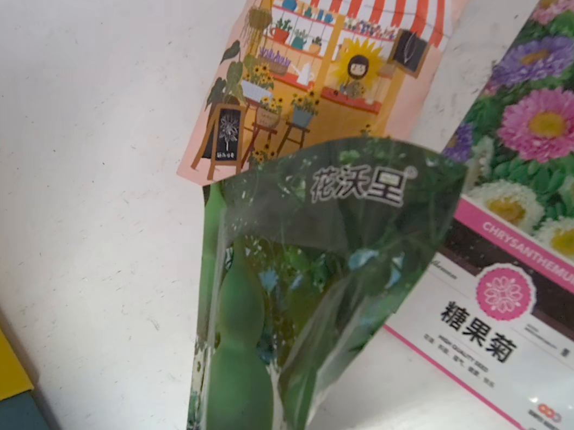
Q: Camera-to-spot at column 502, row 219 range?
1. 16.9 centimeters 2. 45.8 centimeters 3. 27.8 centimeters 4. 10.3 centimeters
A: 1
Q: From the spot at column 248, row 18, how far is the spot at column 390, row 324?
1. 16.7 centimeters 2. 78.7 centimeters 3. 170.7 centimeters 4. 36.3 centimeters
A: 1
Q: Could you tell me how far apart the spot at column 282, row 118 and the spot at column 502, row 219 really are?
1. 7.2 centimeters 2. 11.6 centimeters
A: 2
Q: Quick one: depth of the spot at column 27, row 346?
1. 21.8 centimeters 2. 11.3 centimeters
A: 1
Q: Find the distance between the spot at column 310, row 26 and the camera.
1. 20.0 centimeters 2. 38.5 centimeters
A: 1
